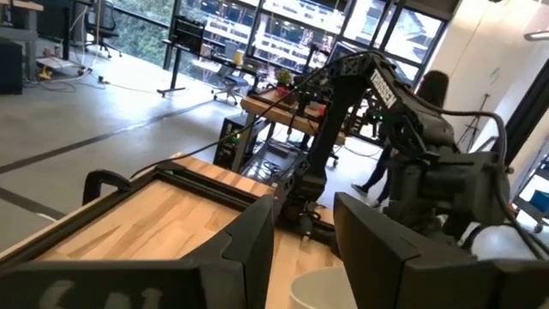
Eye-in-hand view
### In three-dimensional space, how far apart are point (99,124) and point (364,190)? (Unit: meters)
In the real scene, point (99,124) and point (364,190) are separated by 3.00 m, point to point.

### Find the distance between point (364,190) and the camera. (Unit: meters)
From the look of it, point (364,190) is 3.33 m from the camera.

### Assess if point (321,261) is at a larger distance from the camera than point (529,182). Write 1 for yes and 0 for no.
0

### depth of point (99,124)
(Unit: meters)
In camera coordinates, point (99,124) has a depth of 2.82 m.

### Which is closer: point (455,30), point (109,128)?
In the comparison between point (455,30) and point (109,128), the closer to the camera is point (109,128).

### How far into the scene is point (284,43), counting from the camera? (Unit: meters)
In camera coordinates, point (284,43) has a depth of 4.40 m.

